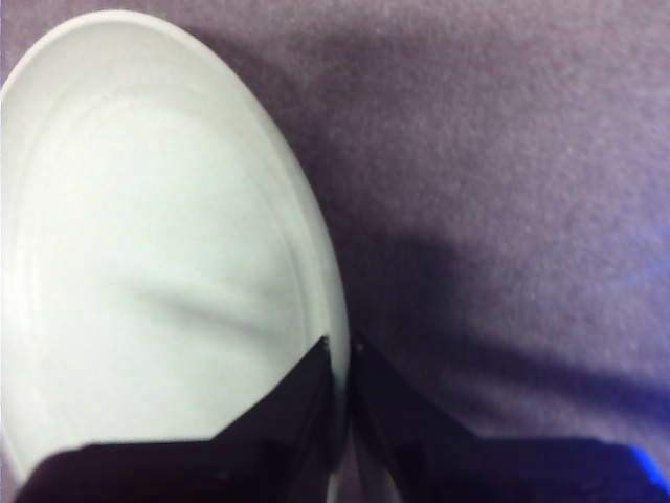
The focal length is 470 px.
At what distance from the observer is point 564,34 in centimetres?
11.4

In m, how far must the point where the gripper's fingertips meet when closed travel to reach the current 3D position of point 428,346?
0.025

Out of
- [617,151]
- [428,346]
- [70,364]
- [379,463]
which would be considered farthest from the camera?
[70,364]

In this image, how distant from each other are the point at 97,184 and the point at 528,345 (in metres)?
0.161

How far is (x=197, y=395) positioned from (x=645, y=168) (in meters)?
0.154

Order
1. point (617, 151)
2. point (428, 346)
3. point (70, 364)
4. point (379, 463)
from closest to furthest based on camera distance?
point (379, 463)
point (617, 151)
point (428, 346)
point (70, 364)

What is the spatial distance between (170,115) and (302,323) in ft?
0.272

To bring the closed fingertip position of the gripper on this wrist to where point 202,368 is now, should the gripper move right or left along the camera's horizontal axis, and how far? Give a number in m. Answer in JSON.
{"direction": "left", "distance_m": 0.050}

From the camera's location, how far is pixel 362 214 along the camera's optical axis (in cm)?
14.3

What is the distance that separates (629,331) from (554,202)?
3.5 centimetres

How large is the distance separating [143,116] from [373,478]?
13.9cm

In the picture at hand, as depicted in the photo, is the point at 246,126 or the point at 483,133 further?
the point at 246,126

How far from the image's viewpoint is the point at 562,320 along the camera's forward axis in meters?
0.119

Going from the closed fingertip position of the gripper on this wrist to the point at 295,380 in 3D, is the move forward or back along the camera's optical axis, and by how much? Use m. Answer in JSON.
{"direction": "back", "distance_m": 0.032}

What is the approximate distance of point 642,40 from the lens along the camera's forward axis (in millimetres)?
107

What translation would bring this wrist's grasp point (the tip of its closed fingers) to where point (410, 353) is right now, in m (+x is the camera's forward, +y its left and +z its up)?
(0.006, -0.020, -0.003)

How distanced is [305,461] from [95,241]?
0.145m

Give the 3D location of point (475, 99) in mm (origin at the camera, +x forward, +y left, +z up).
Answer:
(125, -35, 40)

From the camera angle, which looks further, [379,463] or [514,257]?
[514,257]

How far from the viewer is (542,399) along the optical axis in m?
0.123

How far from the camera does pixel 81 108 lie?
0.580ft

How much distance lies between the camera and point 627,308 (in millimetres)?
112

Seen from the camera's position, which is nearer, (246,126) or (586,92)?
(586,92)

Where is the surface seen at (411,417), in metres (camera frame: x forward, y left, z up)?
(0.085, -0.012, -0.030)

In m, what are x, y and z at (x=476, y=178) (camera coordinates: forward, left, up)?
(0.127, -0.036, 0.020)

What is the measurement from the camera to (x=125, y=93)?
167 mm

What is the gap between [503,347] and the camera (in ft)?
0.415
